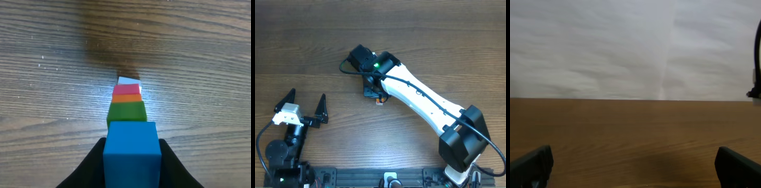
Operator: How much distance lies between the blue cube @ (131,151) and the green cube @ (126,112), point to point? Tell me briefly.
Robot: My estimate is 0.043 meters.
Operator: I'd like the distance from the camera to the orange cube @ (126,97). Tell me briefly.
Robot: 0.143 meters or so.
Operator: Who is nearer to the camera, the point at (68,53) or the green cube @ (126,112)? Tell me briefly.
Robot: The green cube @ (126,112) is the nearer one.
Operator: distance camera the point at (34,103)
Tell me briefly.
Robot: Around 0.217 meters.
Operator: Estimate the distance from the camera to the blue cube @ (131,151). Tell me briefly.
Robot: Close to 0.083 meters.
